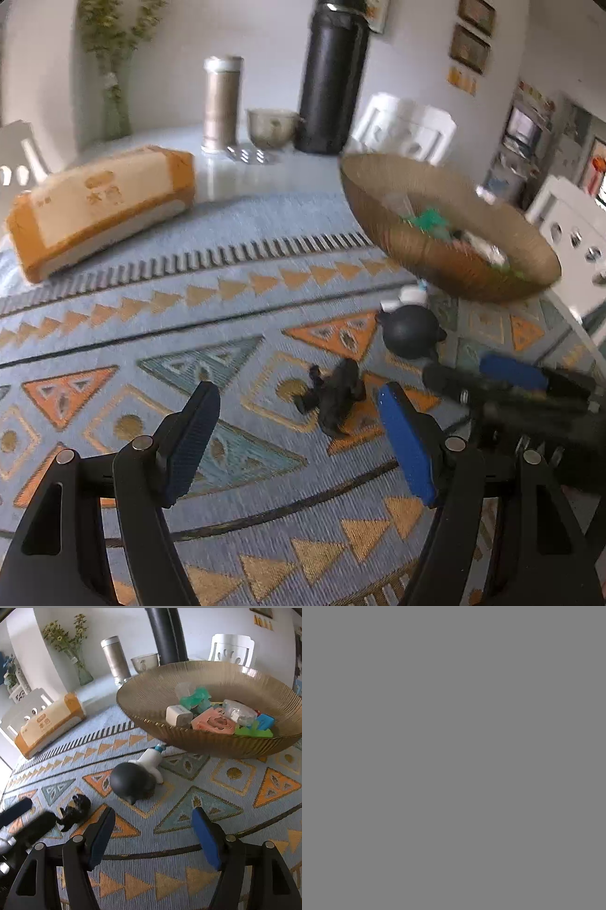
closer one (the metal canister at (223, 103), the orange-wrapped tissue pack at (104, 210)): The orange-wrapped tissue pack
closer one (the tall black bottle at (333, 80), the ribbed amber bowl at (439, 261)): The ribbed amber bowl
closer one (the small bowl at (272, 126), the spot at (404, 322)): The spot at (404, 322)
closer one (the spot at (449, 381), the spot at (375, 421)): The spot at (449, 381)
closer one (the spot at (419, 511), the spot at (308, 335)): The spot at (419, 511)
